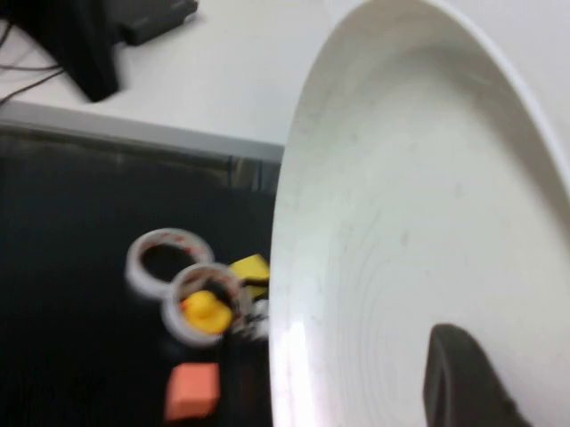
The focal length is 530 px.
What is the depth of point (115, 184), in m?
0.65
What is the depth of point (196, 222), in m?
0.65
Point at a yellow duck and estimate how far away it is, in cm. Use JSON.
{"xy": [208, 315], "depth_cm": 54.7}
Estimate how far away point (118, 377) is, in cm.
49.1
